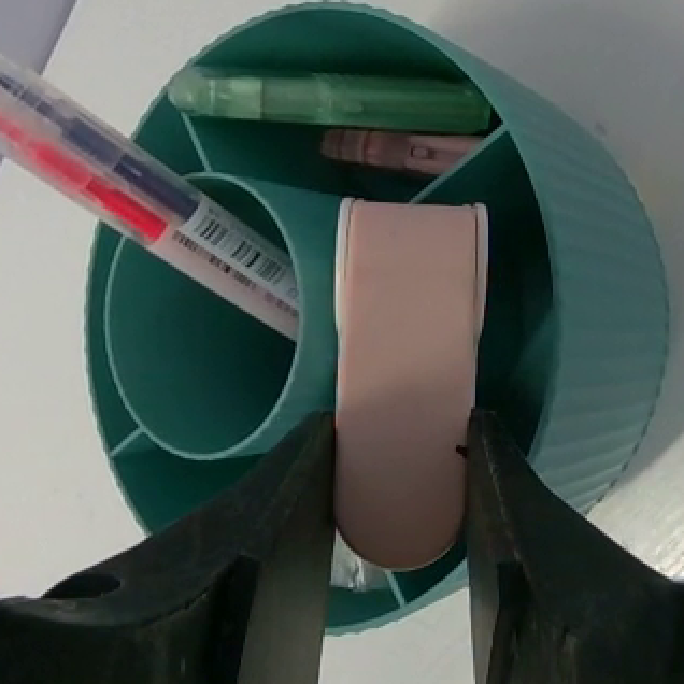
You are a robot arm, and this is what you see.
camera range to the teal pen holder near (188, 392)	199 mm
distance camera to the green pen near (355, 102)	205 mm
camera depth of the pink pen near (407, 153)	221 mm
